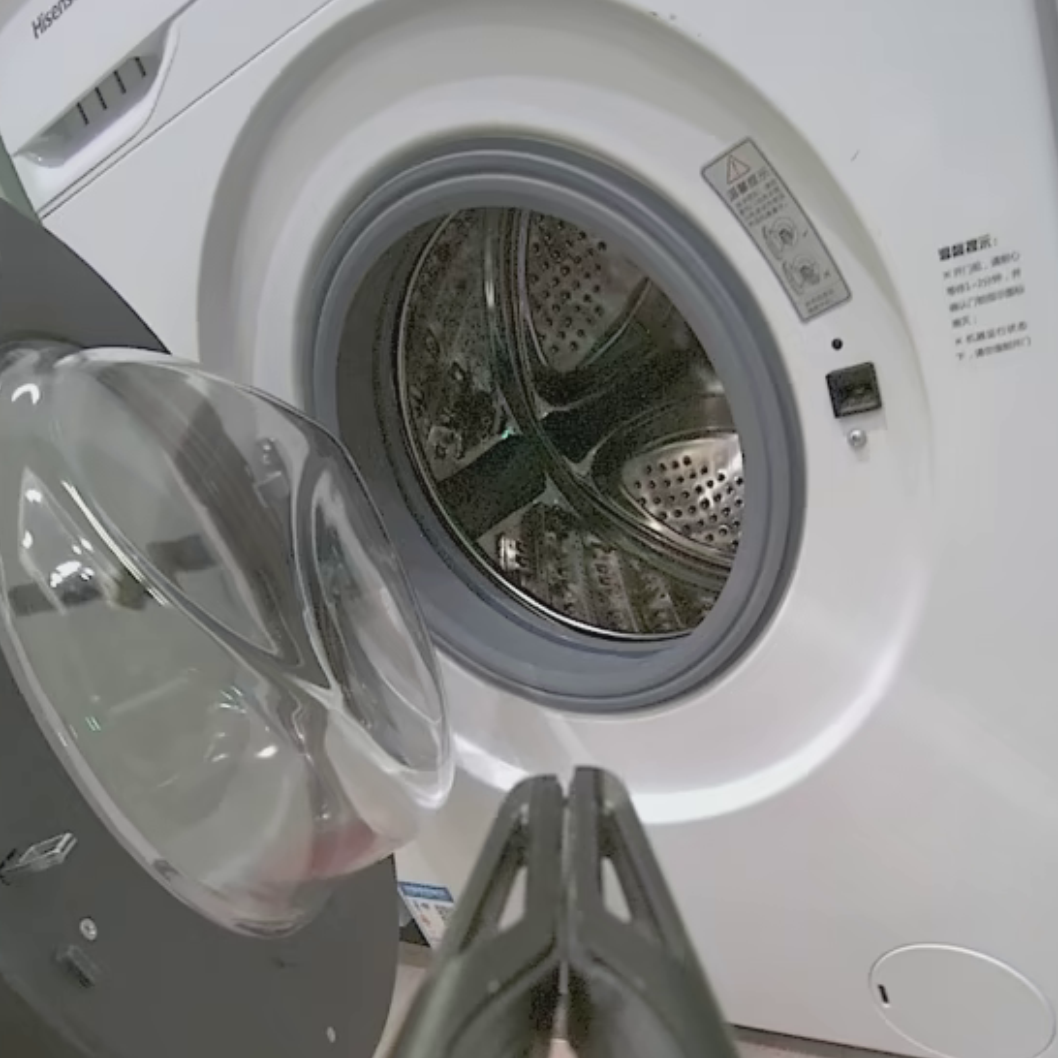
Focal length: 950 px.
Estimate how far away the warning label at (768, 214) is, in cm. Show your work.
True size ≈ 8.2 cm
Edge pixels: (727, 153), (832, 307)
Size in the image = √((832 - 727)² + (307 - 153)²) = 186 px
Depth = focal length × true size / size in the image = 950 × 8.2 / 186 = 41.9 cm
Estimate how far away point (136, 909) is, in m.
0.361
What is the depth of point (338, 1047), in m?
0.433
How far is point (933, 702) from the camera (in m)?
0.490
